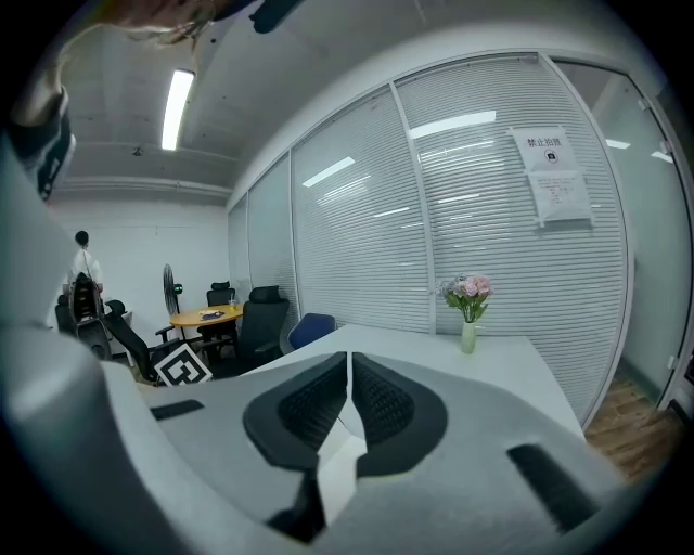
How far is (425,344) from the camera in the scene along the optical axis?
26.92 inches

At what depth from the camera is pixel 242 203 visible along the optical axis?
2169 millimetres

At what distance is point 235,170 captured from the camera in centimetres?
240.9

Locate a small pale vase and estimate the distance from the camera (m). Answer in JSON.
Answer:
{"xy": [468, 337], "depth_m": 0.530}

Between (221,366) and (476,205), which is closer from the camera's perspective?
(476,205)

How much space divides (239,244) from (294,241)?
5.051 feet

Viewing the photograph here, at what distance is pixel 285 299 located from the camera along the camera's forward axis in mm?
1504

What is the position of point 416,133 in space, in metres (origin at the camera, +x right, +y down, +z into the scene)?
(0.382, -0.799, 0.730)

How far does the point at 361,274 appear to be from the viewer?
3.362 ft

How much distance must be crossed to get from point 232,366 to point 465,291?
181.0 cm

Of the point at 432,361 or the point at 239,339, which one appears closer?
the point at 432,361

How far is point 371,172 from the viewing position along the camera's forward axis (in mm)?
925

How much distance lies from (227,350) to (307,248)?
2.202m

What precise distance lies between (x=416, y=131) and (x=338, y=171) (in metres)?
0.582

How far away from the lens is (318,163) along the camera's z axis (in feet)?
3.881

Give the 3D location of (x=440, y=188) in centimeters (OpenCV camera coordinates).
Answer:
(45.7, -43.1, 71.0)

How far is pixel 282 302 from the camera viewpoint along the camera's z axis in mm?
1463
